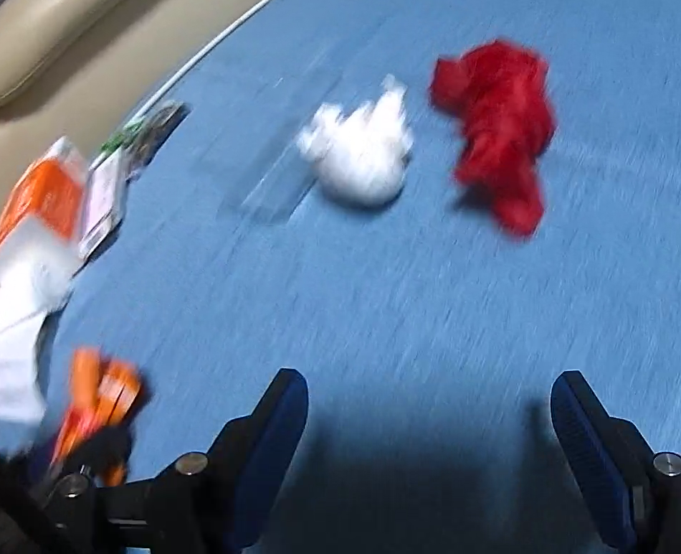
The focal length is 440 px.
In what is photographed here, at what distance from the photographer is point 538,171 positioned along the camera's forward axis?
0.183 metres

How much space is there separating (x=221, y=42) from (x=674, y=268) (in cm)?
55.3

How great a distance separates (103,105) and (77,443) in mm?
476

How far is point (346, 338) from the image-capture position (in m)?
0.181

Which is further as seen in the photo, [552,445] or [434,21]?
[434,21]

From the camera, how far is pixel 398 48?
29.8 cm

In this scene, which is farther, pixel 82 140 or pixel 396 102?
pixel 82 140

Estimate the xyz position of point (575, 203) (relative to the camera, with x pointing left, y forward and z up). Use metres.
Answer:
(-0.099, 0.165, 0.031)

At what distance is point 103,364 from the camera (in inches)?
8.58

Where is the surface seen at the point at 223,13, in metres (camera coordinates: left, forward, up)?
(0.184, 0.534, 0.365)

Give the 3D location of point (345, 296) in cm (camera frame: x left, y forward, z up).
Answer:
(-0.2, 19.3, -0.8)

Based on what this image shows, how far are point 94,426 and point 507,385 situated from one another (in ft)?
0.655

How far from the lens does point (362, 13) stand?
1.206 feet

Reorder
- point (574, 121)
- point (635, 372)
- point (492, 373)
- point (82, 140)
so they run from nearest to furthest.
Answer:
point (635, 372) → point (492, 373) → point (574, 121) → point (82, 140)

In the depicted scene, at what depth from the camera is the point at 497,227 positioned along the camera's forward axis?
17.7cm

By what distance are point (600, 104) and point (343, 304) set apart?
0.547 ft

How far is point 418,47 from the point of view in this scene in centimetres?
28.7

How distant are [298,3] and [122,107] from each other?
273 millimetres

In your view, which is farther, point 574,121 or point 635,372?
point 574,121

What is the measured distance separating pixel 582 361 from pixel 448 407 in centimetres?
5.0

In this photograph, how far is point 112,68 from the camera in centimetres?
48.8

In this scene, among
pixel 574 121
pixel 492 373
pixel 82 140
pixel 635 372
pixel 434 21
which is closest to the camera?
pixel 635 372

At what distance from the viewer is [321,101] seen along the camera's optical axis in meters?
0.296
